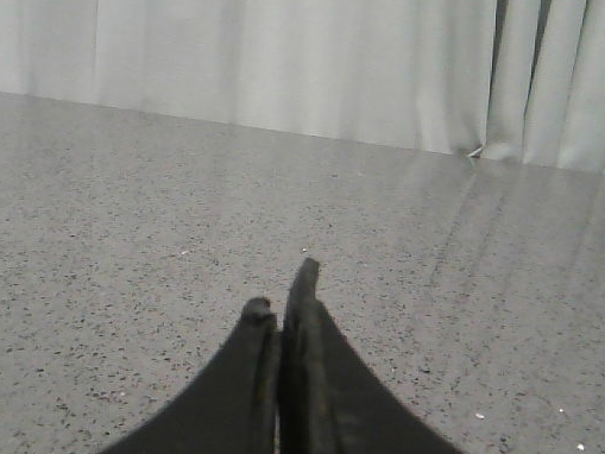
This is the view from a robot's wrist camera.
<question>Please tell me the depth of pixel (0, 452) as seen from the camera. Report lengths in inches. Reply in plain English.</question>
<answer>Pixel (0, 452) is at a depth of 8.3 in.</answer>
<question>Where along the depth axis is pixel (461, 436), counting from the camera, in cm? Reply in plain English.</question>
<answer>Pixel (461, 436) sits 25.9 cm from the camera.</answer>
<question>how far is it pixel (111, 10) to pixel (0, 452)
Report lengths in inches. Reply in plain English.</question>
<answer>Measured point to point, pixel (111, 10) and pixel (0, 452) are 24.6 in apart.</answer>
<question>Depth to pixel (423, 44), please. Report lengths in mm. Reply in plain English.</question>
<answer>Along the camera's viewing axis, pixel (423, 44) is 744 mm out.</answer>
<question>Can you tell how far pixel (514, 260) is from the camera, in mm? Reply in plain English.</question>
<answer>From the lens, pixel (514, 260) is about 464 mm away.</answer>
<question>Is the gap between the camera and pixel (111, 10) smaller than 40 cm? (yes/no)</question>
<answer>no</answer>
